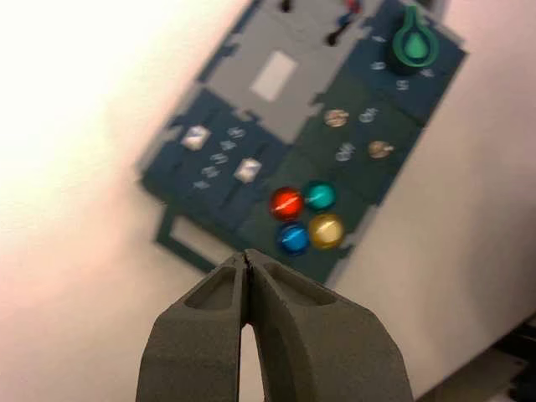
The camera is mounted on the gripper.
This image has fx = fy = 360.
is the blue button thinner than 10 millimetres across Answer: no
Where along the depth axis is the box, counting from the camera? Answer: Somewhere near 348 millimetres.
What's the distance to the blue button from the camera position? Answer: Depth: 329 millimetres.
